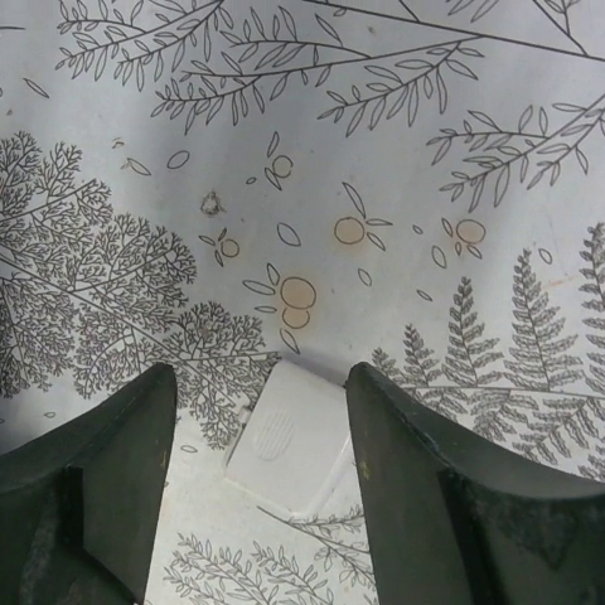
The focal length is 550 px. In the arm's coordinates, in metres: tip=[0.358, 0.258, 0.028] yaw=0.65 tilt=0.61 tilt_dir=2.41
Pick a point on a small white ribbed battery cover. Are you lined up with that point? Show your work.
Small white ribbed battery cover: pixel (294, 435)
Spot straight below the gripper: (271, 346)
Error right in the image ~ 0.008 m
Error up in the image ~ -0.027 m
Image right, in the arm's axes = (cos(yaw), sin(yaw)) = (cos(0.65), sin(0.65)) = (0.796, 0.605)
Image up, in the arm's axes = (-sin(yaw), cos(yaw)) = (-0.605, 0.796)
Move = error right * image right + error up * image up = 0.008 * (0.796, 0.605) + (-0.027) * (-0.605, 0.796) = (0.023, -0.017) m
Target = tip + move = (0.358, 0.258) + (0.023, -0.017) = (0.381, 0.241) m
Length of the move = sqrt(0.023**2 + (-0.017)**2) = 0.029 m
Lined up (within 0.02 m)? 0.029 >= 0.02, so no
